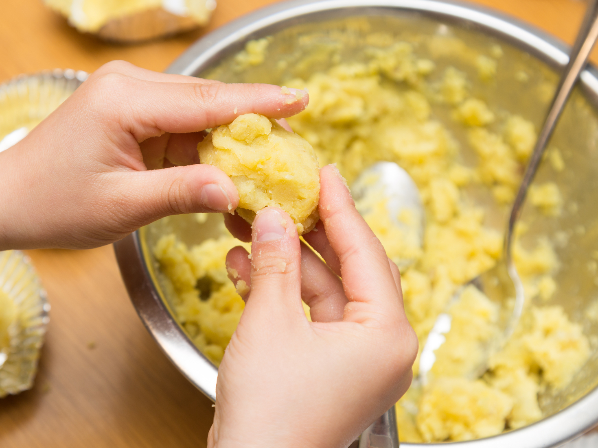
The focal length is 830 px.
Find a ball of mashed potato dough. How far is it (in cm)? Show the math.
Position in the image: (266, 167)
Edges: (215, 128), (318, 214)
Size in pixels = sqrt((318 - 215)^2 + (214 - 128)^2) = 134 px
Physical size: about 4.6 cm
Distance = focal length * physical size / size in pixels = 830 * 4.6 / 134 = 28.5 cm
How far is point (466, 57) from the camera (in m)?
0.370
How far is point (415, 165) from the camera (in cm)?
39.6
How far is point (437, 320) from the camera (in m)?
0.369
